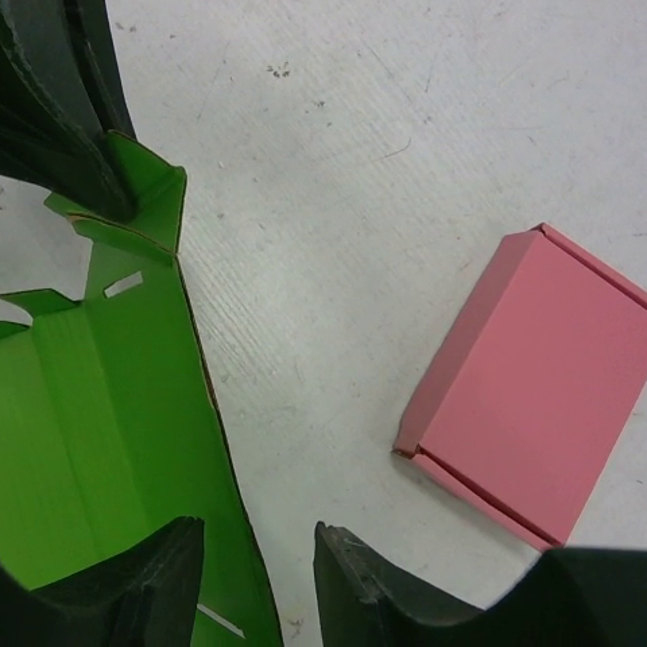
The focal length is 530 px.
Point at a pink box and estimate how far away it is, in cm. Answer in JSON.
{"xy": [519, 410], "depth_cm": 22.8}
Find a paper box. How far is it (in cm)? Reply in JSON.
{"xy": [88, 401], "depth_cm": 20.8}
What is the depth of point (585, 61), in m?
0.266
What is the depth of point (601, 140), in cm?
26.6
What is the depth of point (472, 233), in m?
0.254
